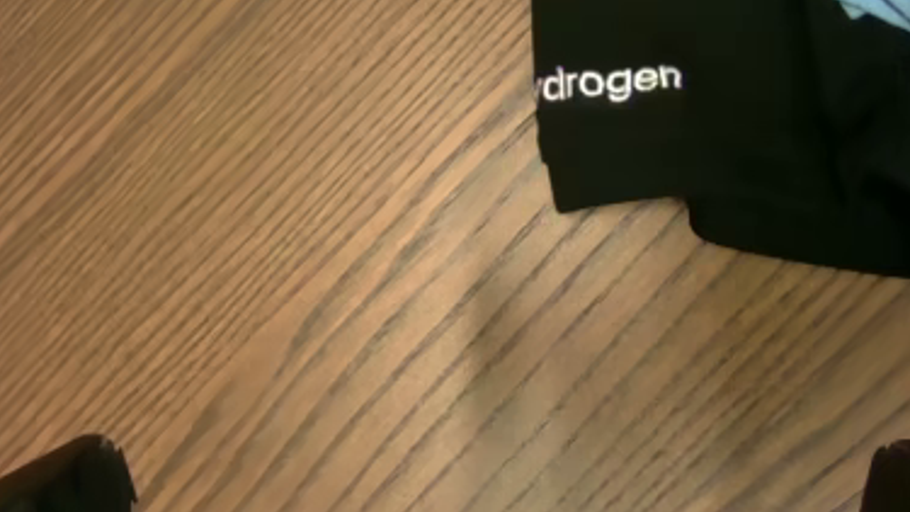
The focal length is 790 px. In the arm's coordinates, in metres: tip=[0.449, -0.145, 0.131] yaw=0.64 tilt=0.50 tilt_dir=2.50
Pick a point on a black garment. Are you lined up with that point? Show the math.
Black garment: pixel (806, 122)
Going straight down, the gripper lands at: (569, 334)
Error right in the picture ≈ 0.065 m
Error up in the picture ≈ 0.060 m
Picture right, in the arm's axes = (cos(yaw), sin(yaw)) = (cos(0.64), sin(0.64)) = (0.802, 0.597)
Picture up, in the arm's axes = (-sin(yaw), cos(yaw)) = (-0.597, 0.802)
Move = error right × picture right + error up × picture up = 0.065 × (0.802, 0.597) + 0.060 × (-0.597, 0.802) = (0.016, 0.087) m
New position = tip + move = (0.449, -0.145) + (0.016, 0.087) = (0.465, -0.058) m
Length of the move = √(0.016² + 0.087²) = 0.088 m
Lined up (within 0.02 m)? 0.088 ≥ 0.02, so no
